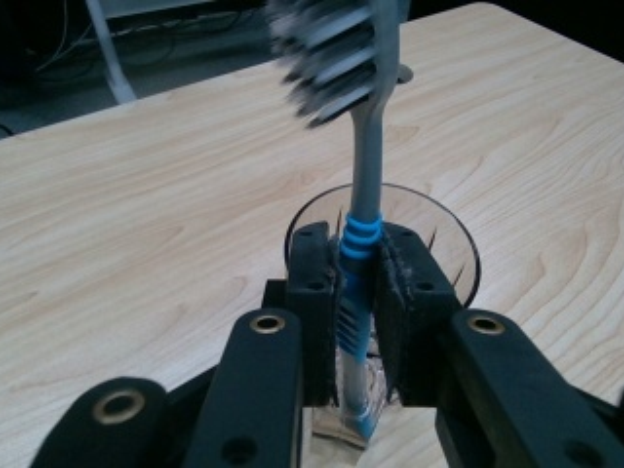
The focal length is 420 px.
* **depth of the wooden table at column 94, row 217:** 0.305 metres
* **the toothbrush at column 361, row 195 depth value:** 0.091 metres
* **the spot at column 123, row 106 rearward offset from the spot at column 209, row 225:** 0.088 metres
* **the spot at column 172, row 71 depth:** 1.632 metres
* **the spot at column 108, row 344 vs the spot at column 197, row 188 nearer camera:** the spot at column 108, row 344
